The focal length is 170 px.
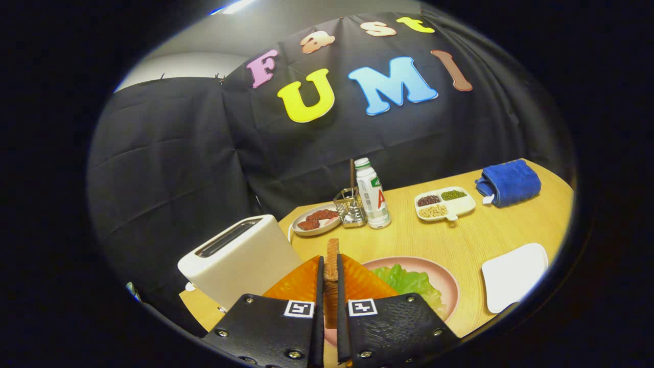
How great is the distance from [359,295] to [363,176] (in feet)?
1.137

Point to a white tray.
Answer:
[514, 276]

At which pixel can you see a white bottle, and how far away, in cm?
(372, 193), 40.5 cm

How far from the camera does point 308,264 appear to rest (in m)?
0.123

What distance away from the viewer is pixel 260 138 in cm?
93.5

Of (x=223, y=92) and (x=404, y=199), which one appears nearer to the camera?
(x=404, y=199)

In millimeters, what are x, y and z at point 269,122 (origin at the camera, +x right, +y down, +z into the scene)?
(-374, -472, 883)

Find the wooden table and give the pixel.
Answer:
[510, 230]

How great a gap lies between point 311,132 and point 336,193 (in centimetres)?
39.4

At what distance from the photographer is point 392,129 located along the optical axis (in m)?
0.658

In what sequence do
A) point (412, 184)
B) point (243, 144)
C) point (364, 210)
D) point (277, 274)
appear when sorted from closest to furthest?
point (277, 274) → point (364, 210) → point (412, 184) → point (243, 144)

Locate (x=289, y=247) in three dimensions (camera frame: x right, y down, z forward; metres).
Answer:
(-0.085, 0.133, 0.316)

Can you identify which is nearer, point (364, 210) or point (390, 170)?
point (364, 210)

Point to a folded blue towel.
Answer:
(509, 182)

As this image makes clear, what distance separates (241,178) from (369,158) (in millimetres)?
848

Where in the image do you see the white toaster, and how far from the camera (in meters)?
(240,260), 0.204 meters

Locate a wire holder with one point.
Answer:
[350,206]

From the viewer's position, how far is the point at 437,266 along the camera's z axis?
19.9 centimetres

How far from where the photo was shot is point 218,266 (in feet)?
0.557

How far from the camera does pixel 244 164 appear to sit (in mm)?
1039

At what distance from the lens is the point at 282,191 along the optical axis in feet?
3.326

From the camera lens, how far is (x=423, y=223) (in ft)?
1.233

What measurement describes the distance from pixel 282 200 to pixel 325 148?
1.552 ft
